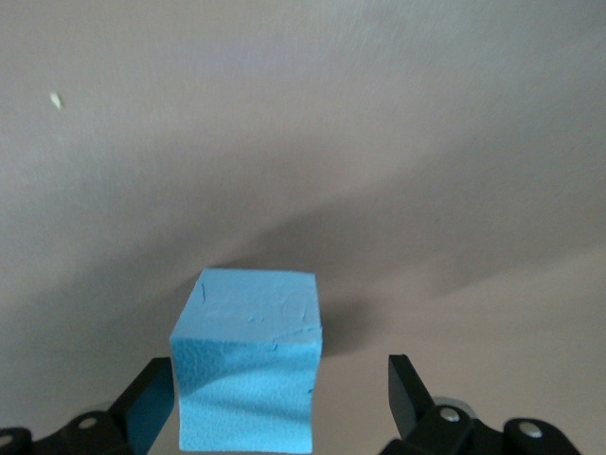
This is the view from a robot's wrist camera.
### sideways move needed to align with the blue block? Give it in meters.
left 0.011

